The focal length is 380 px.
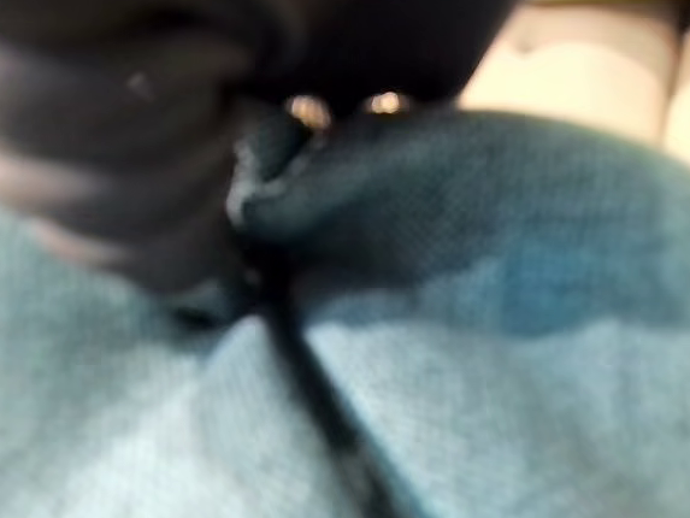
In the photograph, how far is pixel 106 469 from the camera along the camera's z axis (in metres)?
0.060

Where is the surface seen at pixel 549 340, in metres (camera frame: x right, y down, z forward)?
(0.034, 0.014, 0.066)

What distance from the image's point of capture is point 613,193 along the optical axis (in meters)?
0.073

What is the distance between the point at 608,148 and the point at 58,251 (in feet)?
0.320

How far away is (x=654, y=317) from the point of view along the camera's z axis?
0.068 metres

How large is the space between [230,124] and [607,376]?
7.4 cm

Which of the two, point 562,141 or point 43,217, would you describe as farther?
point 562,141

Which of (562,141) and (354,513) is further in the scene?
(562,141)

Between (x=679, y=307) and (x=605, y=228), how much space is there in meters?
0.018

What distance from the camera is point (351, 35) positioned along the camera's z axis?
70 mm

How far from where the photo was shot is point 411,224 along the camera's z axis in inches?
2.73

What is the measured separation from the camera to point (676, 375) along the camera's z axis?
6.4 cm

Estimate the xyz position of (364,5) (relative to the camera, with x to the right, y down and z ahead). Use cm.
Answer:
(0.3, -4.1, 6.6)

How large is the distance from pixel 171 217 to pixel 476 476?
6.0cm

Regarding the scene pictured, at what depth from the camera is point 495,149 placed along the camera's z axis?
0.073 meters

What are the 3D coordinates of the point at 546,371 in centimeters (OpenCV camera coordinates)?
(3.2, 1.8, 6.3)

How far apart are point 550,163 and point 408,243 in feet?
0.098

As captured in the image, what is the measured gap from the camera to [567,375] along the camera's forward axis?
63 millimetres

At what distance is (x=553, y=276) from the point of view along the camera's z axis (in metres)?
0.069
